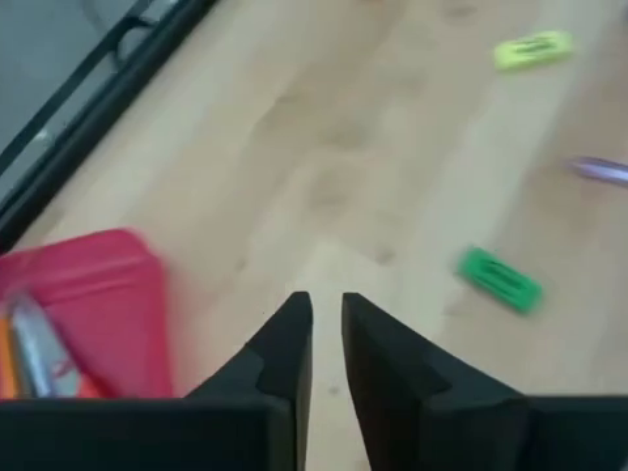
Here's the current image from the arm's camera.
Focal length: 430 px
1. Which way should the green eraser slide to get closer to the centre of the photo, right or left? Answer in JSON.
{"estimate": "left"}
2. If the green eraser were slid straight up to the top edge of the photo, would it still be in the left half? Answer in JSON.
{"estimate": "no"}
